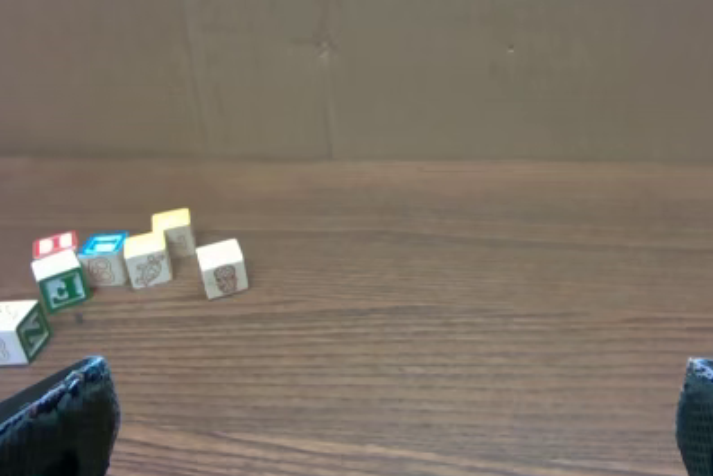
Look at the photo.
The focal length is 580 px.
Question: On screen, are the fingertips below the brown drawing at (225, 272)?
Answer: yes

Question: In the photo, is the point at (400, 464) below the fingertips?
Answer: yes

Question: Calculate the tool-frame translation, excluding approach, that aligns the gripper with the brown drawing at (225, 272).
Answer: 12.5 cm left / 16.9 cm down

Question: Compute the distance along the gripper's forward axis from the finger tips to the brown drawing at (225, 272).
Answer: approximately 28.6 cm

